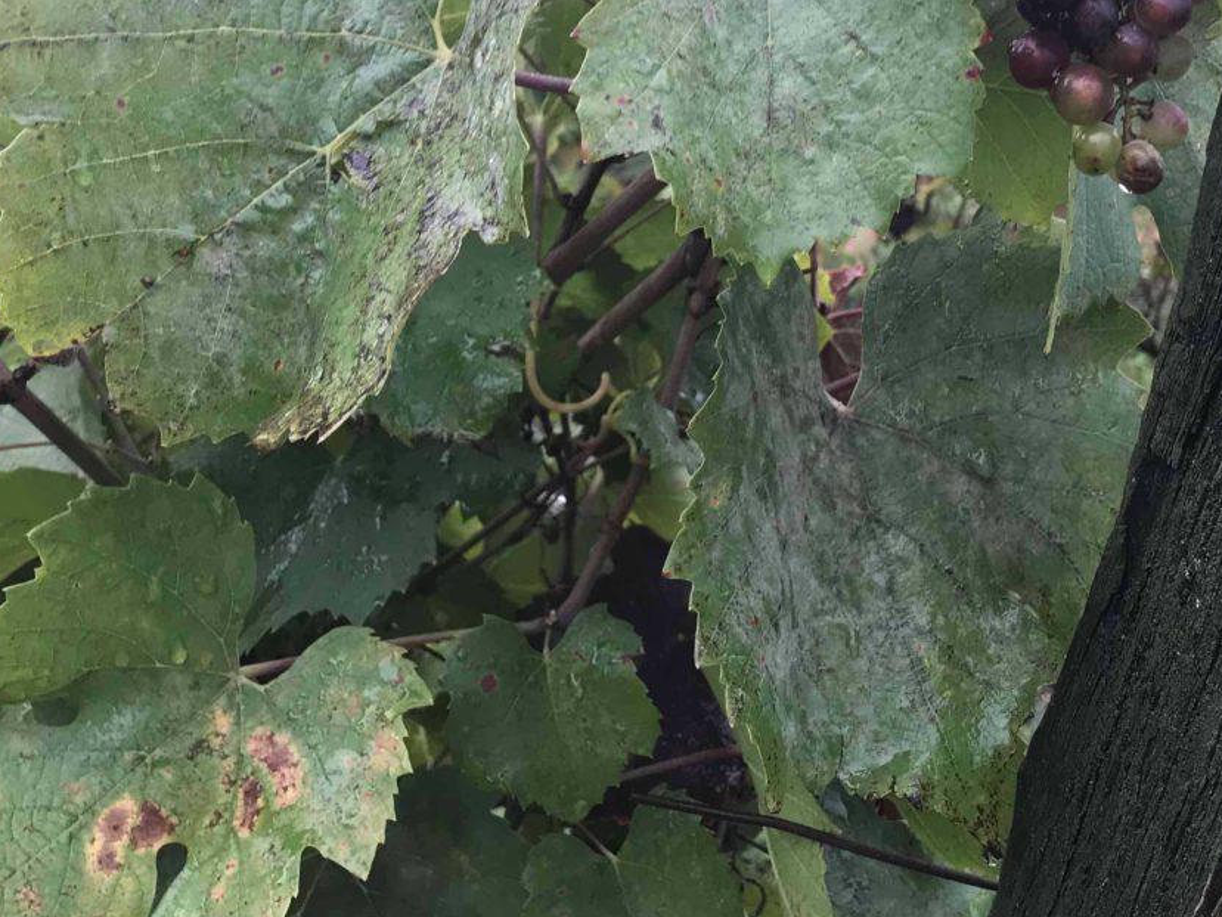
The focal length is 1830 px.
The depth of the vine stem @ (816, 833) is 47.9 cm.
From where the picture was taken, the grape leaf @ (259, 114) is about 43.4 cm away.
